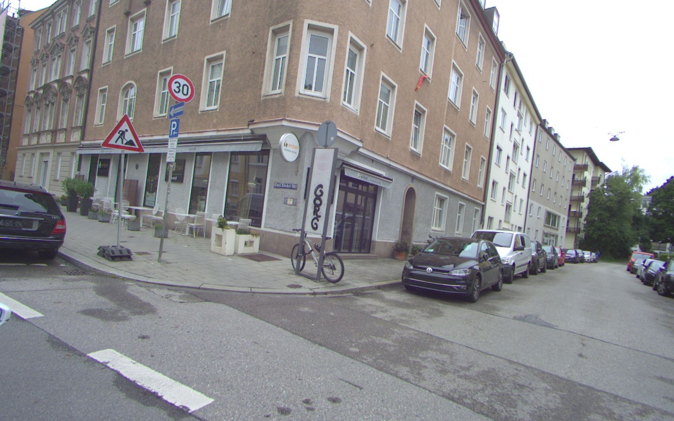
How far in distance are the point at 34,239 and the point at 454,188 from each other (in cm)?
1823

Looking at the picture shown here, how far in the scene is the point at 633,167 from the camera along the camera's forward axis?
69138 mm

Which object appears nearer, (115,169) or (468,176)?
(115,169)

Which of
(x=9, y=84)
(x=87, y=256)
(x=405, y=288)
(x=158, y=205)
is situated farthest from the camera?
(x=9, y=84)

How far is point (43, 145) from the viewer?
996 inches

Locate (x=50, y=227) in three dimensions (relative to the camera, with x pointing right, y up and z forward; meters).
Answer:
(-5.42, -0.31, 6.60)

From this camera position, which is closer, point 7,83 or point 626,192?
point 7,83

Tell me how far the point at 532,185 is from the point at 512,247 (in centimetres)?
3127

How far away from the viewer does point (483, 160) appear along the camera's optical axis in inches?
979

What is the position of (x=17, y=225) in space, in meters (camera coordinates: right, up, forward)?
(-5.69, -0.25, 6.20)

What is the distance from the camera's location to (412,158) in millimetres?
15751

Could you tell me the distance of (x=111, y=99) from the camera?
1923 cm

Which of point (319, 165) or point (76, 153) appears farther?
point (76, 153)

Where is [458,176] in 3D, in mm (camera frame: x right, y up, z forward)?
(7177, 1951, 20642)

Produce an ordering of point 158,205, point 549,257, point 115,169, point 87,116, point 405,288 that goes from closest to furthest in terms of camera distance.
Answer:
point 405,288 → point 158,205 → point 115,169 → point 87,116 → point 549,257

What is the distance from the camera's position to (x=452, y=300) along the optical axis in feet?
26.2

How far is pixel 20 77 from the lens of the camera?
32.4m

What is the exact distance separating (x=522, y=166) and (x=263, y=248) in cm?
3241

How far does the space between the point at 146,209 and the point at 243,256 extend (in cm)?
652

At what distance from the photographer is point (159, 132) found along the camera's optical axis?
15.7m

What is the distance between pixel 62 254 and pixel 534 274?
18.2 meters

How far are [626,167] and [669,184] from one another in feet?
58.6

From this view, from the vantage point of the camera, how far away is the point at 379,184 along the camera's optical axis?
13.2m
